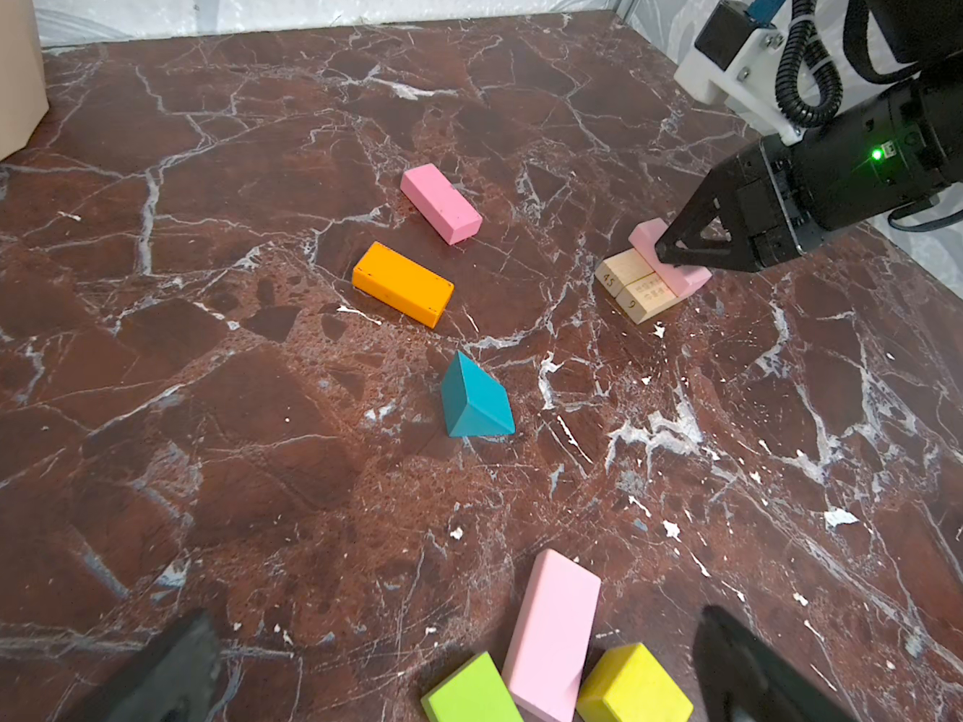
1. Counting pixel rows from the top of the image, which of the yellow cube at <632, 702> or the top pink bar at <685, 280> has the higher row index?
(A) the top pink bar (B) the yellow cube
B
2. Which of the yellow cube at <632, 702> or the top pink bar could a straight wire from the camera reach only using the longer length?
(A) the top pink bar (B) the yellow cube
A
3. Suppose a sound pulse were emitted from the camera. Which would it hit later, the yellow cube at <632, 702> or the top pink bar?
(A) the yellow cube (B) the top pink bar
B
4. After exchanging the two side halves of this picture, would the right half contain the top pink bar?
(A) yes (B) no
B
